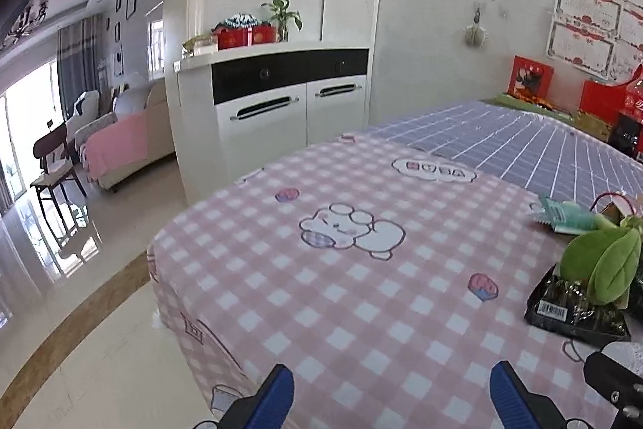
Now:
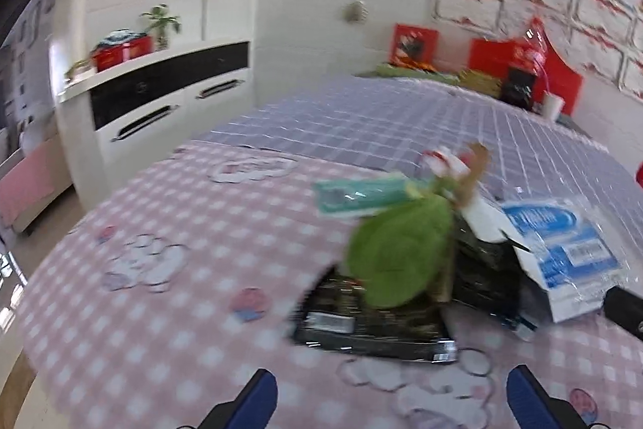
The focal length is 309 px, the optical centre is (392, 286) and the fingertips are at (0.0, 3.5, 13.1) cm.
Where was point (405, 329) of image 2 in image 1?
[607, 323]
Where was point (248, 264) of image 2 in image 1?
[467, 252]
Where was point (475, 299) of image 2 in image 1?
[636, 310]
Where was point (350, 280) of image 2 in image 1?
[565, 280]
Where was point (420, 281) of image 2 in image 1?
[623, 289]
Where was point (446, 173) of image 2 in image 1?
[630, 212]
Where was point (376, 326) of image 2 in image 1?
[586, 318]
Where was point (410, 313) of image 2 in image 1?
[608, 312]
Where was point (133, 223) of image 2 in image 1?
[322, 191]
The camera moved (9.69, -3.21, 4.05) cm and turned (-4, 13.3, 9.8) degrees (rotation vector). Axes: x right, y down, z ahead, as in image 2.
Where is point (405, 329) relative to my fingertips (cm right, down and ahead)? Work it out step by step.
In image 1: (607, 323)
Lens distortion: too large to triangulate
Estimated depth ≈ 16.1 cm
Right of the camera = (x − centre x) × depth / focal length = (405 − 392) × 16.1 / 309 = 0.7 cm
Down from the camera = (y − centre y) × depth / focal length = (329 − 286) × 16.1 / 309 = 2.2 cm
From the fingertips = (right, down, depth) − fingertips = (0.7, 2.2, 16.1) − (0.0, 3.5, 13.1) = (0.7, -1.3, 3.0) cm
Between the fingers? no
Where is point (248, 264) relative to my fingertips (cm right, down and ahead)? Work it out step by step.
In image 1: (467, 252)
Lens distortion: too large to triangulate
Estimated depth ≈ 19.5 cm
Right of the camera ≈ -9.9 cm
Down from the camera ≈ -1.5 cm
From the fingertips = (right, down, depth) − fingertips = (-9.9, -1.5, 19.5) − (0.0, 3.5, 13.1) = (-9.9, -5.0, 6.4) cm
Between the fingers? no
